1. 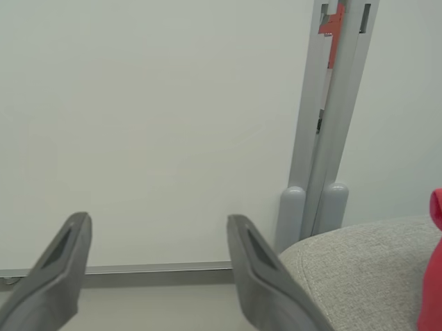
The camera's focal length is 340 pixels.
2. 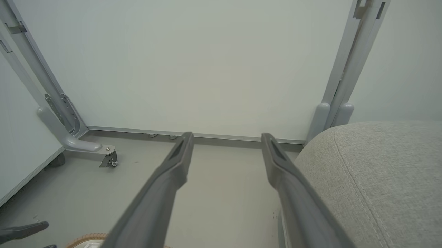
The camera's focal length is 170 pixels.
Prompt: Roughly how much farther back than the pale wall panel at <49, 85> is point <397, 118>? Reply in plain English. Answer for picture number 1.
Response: Looks like 11.6 cm.

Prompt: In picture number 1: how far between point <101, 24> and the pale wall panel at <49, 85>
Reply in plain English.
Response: The distance is about 11.3 cm.

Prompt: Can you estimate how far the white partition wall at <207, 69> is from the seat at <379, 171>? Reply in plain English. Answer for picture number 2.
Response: Looks like 44.9 cm.

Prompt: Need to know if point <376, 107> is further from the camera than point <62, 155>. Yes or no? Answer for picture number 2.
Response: No.

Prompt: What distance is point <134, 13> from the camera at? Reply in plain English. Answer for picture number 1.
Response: 44.2 cm from the camera.

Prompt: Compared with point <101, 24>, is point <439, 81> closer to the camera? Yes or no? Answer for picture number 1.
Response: No.

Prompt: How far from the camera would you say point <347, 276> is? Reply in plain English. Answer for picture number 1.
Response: 27.4 cm, roughly.

